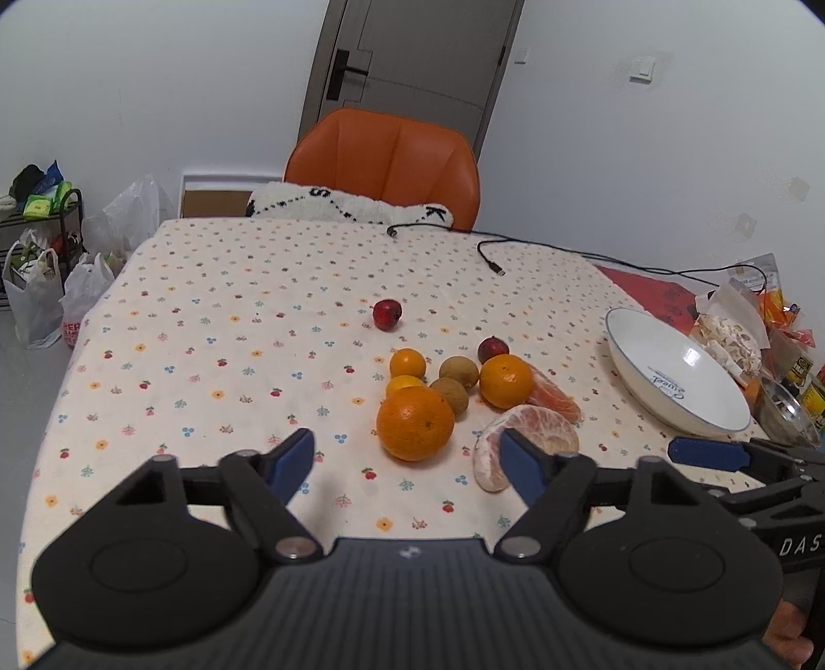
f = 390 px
Operator: Using depth, how far is the peeled pomelo wedge at pixel 542,426 from the small orange at pixel 405,361?
Robot: Roughly 0.102 metres.
Operator: How wide is the orange fruit at pixel 413,422 from the gripper's point of view?
Robot: Roughly 0.042 metres.
Operator: How far apart are the orange fruit at pixel 413,422 and the white bowl at pixel 669,373 in real space, point to point?
Robot: Roughly 0.353 metres.
Operator: the depth at the small orange at pixel 405,361?
Robot: Roughly 0.258 metres.
Operator: Which one is closer up, the orange fruit at pixel 413,422 or the peeled pomelo wedge at pixel 542,426?
Robot: The orange fruit.
